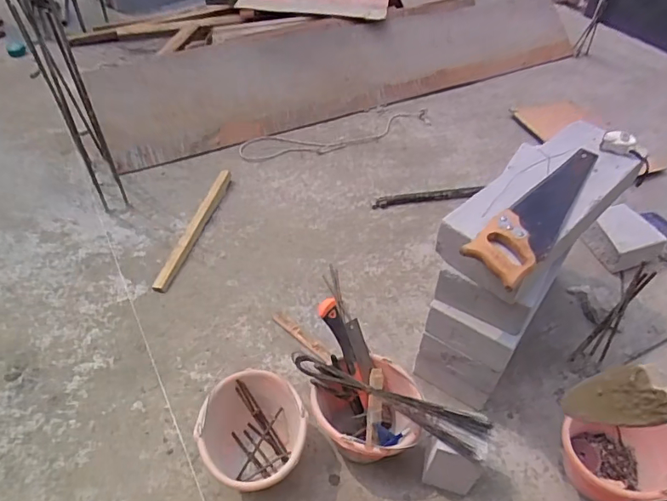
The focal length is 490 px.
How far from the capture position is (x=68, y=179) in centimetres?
188.7

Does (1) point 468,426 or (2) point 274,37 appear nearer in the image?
(1) point 468,426

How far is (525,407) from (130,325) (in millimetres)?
1138

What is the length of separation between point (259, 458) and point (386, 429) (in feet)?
1.00

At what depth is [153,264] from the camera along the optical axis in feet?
5.27

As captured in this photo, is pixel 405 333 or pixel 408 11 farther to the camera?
pixel 408 11

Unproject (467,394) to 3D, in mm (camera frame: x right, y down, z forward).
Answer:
(341, 365, 1229)

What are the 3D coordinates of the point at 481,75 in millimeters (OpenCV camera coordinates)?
(741, -878, 2448)

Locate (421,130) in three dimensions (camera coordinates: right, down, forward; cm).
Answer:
(38.7, -52.6, 214.4)

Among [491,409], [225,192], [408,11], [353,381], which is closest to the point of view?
[353,381]

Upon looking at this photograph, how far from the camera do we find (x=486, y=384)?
115.4cm

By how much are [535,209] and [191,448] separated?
3.138 ft

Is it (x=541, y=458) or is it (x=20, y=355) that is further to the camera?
(x=20, y=355)

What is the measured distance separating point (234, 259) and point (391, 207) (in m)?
0.59

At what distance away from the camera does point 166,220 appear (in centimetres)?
174.8

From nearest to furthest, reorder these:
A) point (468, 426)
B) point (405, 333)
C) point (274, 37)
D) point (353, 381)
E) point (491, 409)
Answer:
point (468, 426) → point (353, 381) → point (491, 409) → point (405, 333) → point (274, 37)

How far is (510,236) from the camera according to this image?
944 mm

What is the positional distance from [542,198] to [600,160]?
0.25 metres

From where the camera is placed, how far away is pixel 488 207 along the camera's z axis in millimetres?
1023

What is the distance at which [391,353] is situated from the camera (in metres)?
1.41

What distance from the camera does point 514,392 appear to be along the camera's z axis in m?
1.30

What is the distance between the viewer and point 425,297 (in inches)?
59.22

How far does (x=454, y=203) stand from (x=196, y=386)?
1.10 m
